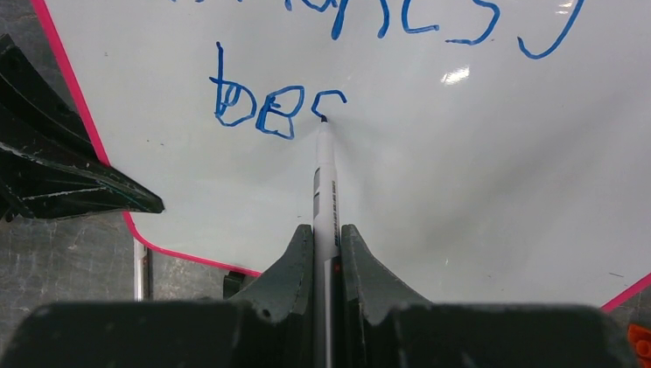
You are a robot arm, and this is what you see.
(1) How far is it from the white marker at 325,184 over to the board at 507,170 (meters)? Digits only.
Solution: 0.098
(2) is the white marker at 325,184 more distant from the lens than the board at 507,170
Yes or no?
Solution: No
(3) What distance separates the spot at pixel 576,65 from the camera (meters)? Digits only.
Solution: 0.143
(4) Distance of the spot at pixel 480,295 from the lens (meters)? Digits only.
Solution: 0.264
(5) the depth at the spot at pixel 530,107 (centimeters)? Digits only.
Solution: 15.9
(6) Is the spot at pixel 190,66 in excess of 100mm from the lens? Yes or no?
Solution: Yes
